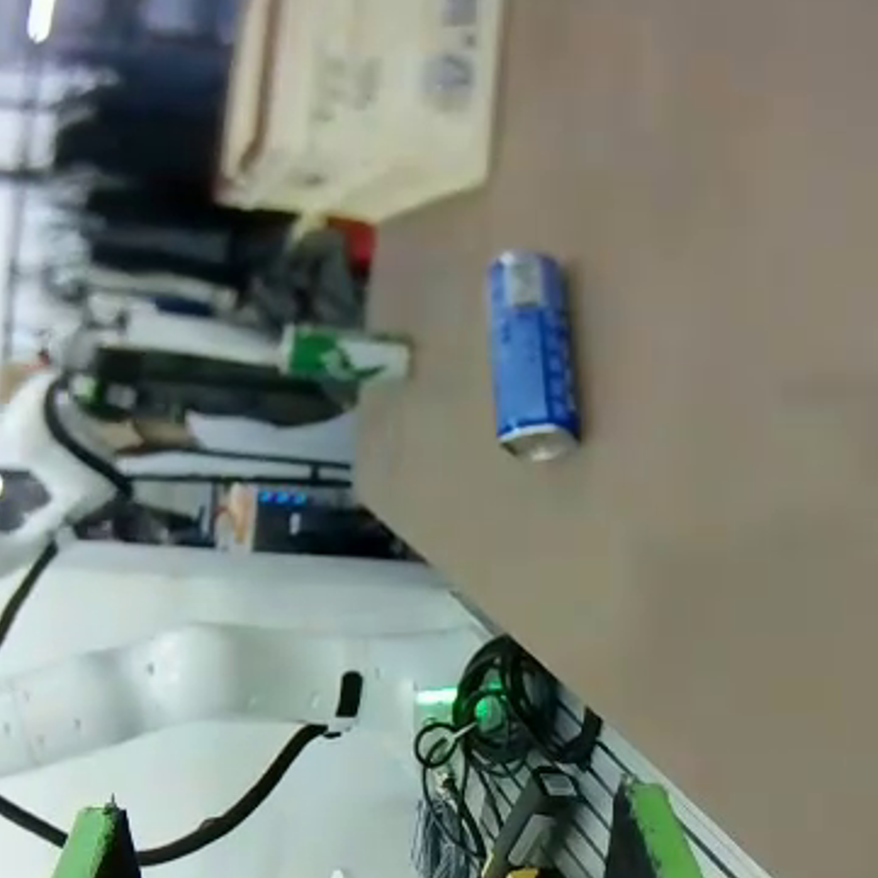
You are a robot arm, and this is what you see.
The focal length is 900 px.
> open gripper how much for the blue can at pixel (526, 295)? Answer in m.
Best guess: 0.053 metres.
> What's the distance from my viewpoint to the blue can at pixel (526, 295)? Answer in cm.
Its depth is about 57.2 centimetres.
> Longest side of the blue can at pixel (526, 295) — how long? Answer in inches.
5.7 inches.
